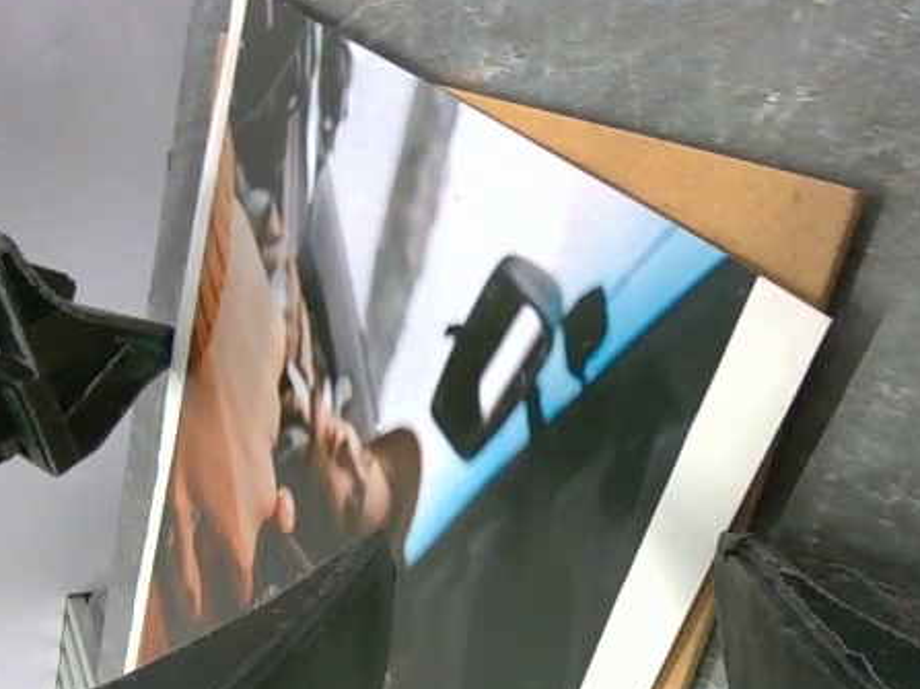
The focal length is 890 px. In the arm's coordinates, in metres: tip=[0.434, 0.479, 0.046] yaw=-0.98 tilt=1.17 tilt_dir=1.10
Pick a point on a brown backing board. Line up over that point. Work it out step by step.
Brown backing board: at (774, 214)
Going straight down, the gripper lands at: (664, 546)
Error right in the picture ~ 0.028 m
Error up in the picture ~ 0.057 m
Picture right, in the arm's axes = (cos(yaw), sin(yaw)) = (cos(-0.98), sin(-0.98)) = (0.557, -0.830)
Picture up, in the arm's axes = (-sin(yaw), cos(yaw)) = (0.830, 0.557)
Move = error right * picture right + error up * picture up = 0.028 * (0.557, -0.830) + 0.057 * (0.830, 0.557) = (0.063, 0.009) m
Target = tip + move = (0.434, 0.479) + (0.063, 0.009) = (0.497, 0.488) m
Length of the move = sqrt(0.063**2 + 0.009**2) = 0.064 m
Lined up before the move (within 0.02 m)? 0.064 >= 0.02, so no
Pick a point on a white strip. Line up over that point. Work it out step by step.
White strip: at (781, 325)
Going straight down, the gripper lands at: (664, 546)
Error right in the picture ~ 0.028 m
Error up in the picture ~ 0.038 m
Picture right, in the arm's axes = (cos(yaw), sin(yaw)) = (cos(-0.98), sin(-0.98)) = (0.557, -0.830)
Picture up, in the arm's axes = (-sin(yaw), cos(yaw)) = (0.830, 0.557)
Move = error right * picture right + error up * picture up = 0.028 * (0.557, -0.830) + 0.038 * (0.830, 0.557) = (0.047, -0.002) m
Target = tip + move = (0.434, 0.479) + (0.047, -0.002) = (0.481, 0.477) m
Length of the move = sqrt(0.047**2 + (-0.002)**2) = 0.047 m
Lined up before the move (within 0.02 m)? 0.047 >= 0.02, so no
